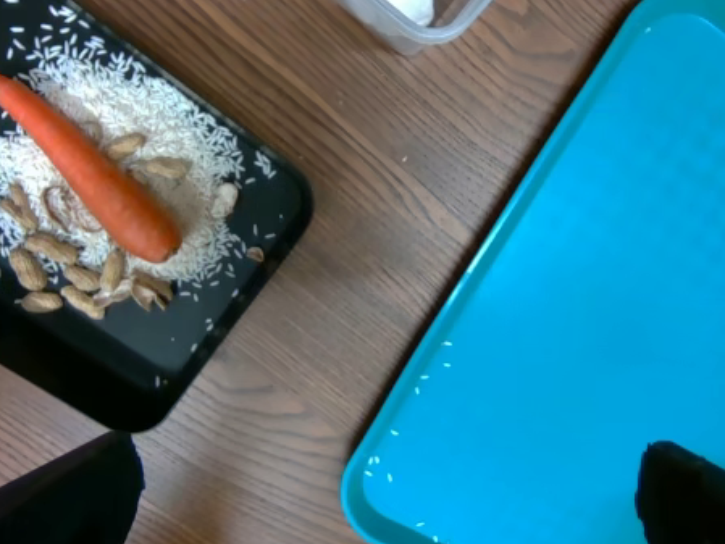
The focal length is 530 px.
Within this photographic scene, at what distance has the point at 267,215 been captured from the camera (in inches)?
12.62

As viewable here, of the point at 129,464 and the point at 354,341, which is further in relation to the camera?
the point at 354,341

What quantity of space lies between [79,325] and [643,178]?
36.4cm

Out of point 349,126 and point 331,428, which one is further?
point 331,428

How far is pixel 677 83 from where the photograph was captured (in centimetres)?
31.1

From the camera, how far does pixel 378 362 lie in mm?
345

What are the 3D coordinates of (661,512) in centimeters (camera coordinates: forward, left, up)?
(8.5, -5.1, -4.1)

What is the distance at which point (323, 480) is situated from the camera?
0.362 meters

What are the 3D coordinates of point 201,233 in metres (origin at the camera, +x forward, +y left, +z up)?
(0.318, 0.096, 0.023)

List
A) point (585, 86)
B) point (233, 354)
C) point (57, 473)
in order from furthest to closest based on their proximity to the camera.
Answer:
point (233, 354), point (585, 86), point (57, 473)

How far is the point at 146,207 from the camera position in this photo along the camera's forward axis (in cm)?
29.0

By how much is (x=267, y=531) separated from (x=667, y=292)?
32.0cm

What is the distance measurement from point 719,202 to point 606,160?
8.4 cm

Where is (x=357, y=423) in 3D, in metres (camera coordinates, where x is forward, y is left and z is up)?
(0.354, 0.003, -0.102)

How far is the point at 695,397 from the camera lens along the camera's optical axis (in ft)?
1.162

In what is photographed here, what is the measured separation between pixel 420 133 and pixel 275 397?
0.193 meters

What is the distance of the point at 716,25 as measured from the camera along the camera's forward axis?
0.304 metres

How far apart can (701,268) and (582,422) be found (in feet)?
0.429

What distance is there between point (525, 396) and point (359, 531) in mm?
144

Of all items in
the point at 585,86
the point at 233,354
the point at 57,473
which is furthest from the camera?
the point at 233,354

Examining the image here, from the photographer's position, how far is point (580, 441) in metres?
0.358

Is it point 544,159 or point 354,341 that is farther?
point 354,341

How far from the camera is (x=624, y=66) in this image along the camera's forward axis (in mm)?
309
